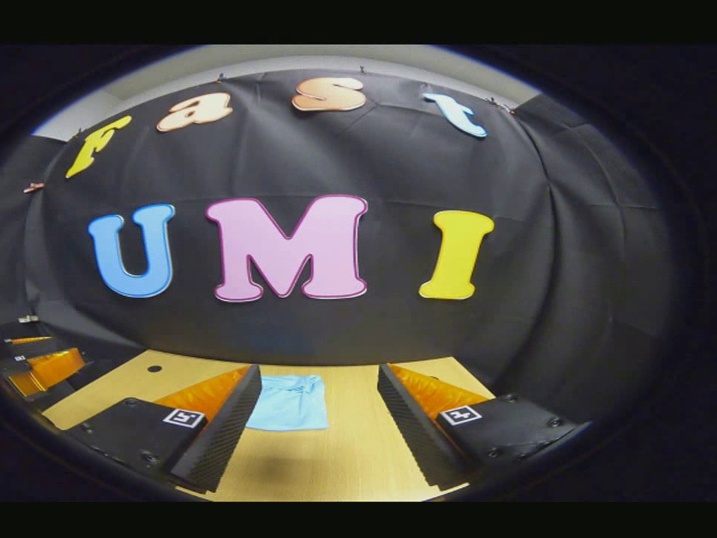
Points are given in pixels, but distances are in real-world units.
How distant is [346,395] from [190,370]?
1.783ft

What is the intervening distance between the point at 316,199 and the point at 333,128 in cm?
24.1

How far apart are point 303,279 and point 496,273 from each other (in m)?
0.659

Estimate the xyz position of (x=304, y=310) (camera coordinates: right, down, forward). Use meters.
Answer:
(-0.157, 0.139, 0.675)

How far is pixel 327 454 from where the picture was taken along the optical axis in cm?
35.7

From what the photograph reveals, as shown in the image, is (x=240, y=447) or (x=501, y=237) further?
(x=501, y=237)

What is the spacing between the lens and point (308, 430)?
0.439 m

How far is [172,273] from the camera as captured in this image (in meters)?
0.528

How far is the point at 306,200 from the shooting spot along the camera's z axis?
23.06 inches

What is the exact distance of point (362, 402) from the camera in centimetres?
58.3

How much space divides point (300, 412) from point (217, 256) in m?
0.536

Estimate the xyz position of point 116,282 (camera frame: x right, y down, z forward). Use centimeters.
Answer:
(-73.8, 4.3, 44.4)

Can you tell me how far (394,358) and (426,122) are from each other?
2.861ft

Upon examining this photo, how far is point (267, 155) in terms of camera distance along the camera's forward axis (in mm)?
541

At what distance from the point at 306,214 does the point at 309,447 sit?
2.122 ft

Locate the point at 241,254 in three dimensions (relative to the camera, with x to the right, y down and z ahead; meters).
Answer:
(-0.315, -0.047, 0.589)

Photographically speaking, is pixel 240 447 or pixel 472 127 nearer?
pixel 240 447

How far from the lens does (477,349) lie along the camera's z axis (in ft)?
2.784

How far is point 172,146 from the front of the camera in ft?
1.413

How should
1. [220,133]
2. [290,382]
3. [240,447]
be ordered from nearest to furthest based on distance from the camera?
[240,447]
[220,133]
[290,382]

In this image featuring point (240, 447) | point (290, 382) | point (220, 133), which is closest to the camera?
point (240, 447)

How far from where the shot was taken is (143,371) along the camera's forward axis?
51.2 cm
